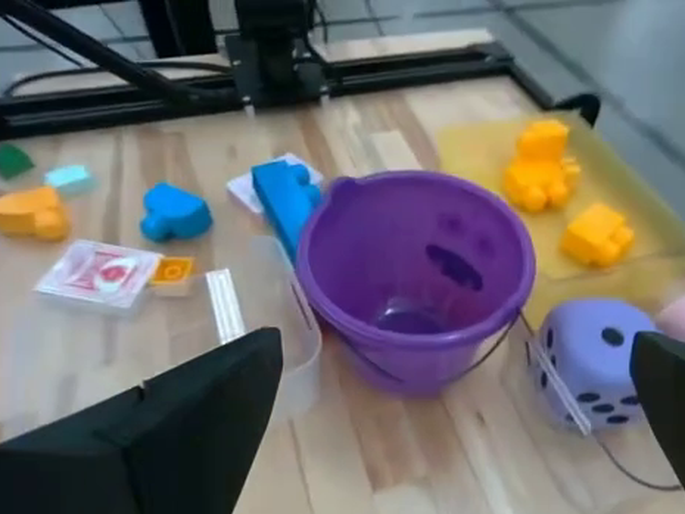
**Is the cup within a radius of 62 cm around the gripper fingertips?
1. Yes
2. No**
1.

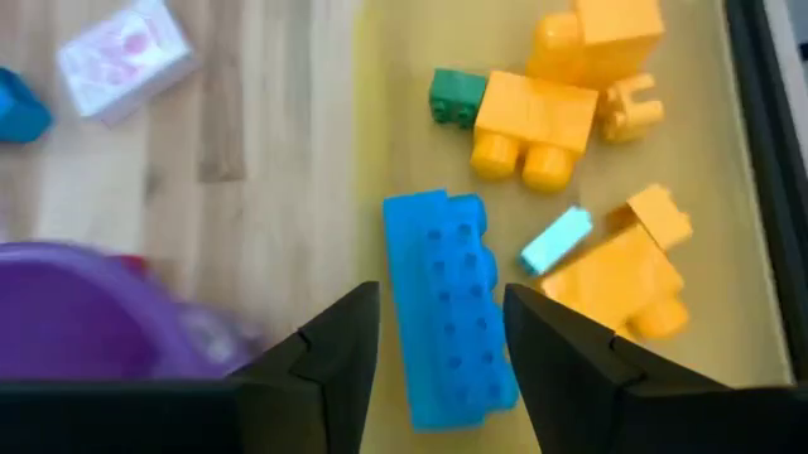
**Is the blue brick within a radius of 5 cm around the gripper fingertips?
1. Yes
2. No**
2.

